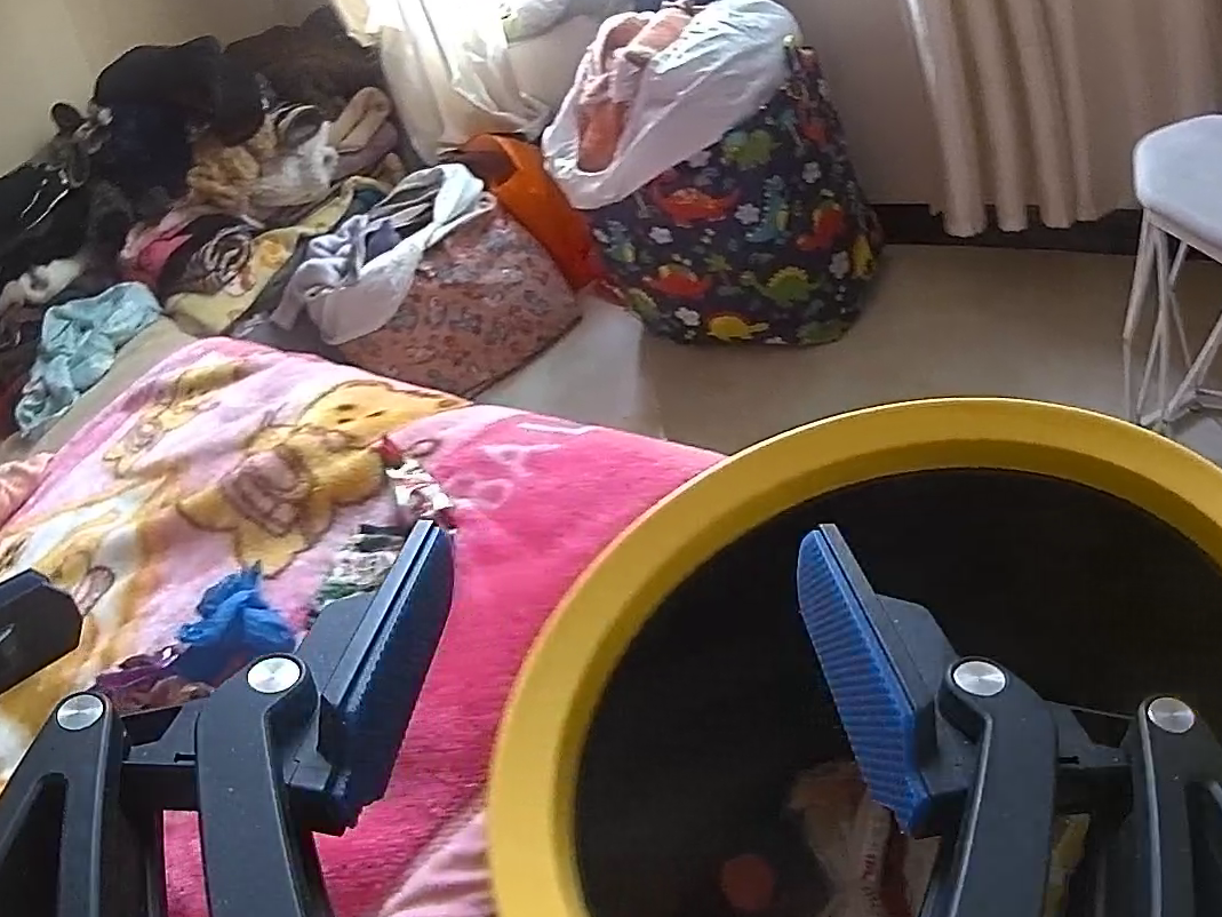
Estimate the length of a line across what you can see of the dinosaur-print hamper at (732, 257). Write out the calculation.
True span: about 50.3 cm
Opposite edges: (647, 327), (849, 163)
Apparent span = sqrt((849 - 647)^2 + (327 - 163)^2) = 260 px
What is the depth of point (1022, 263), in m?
1.213
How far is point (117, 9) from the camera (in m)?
1.788
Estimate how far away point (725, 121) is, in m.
1.035
